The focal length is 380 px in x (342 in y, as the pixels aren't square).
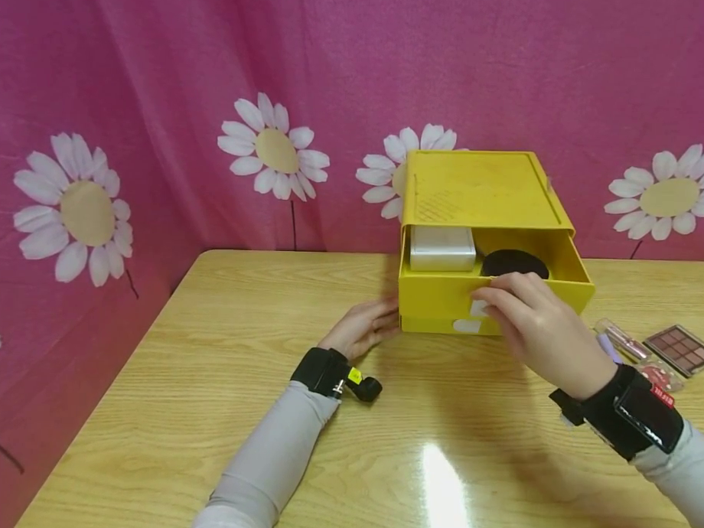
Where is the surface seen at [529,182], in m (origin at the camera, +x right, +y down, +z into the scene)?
(0.226, -0.116, 0.470)

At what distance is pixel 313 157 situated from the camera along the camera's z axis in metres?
0.582

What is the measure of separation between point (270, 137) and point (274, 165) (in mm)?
49

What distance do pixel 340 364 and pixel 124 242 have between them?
33.1 cm

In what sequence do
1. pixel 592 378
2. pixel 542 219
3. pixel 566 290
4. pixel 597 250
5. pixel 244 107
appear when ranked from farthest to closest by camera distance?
pixel 597 250
pixel 244 107
pixel 542 219
pixel 566 290
pixel 592 378

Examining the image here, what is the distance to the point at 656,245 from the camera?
62.7 centimetres

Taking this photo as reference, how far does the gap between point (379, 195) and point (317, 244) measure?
0.567 feet

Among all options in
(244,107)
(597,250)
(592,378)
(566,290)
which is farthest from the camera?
(597,250)

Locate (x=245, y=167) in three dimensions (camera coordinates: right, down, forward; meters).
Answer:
(-0.169, -0.171, 0.632)

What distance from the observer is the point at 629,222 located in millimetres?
609

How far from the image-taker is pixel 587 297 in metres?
0.340

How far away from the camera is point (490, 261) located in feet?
1.735

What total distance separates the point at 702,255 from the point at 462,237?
1.694 ft

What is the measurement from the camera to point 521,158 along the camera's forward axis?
519mm

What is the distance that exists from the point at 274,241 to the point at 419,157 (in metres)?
0.339

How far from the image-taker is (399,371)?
0.520 m

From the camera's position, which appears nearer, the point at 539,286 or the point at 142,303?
the point at 539,286

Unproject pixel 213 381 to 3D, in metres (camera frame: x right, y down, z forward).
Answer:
(-0.186, 0.175, 0.535)

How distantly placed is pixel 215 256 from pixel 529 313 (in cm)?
59.7

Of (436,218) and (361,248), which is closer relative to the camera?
(436,218)

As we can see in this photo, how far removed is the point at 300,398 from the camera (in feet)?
1.413

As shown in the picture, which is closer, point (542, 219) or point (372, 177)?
point (542, 219)

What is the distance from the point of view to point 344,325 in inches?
19.29
